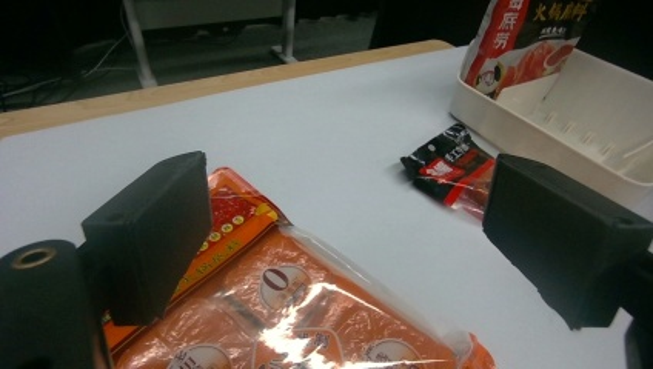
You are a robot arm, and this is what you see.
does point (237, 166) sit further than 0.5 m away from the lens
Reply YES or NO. NO
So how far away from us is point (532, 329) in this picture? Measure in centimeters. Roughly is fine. 24 cm
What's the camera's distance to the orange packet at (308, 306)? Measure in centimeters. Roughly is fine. 21 cm
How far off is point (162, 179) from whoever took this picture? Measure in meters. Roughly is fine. 0.08 m
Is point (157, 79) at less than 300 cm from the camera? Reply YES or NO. YES
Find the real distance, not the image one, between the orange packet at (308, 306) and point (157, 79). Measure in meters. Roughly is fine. 1.75 m
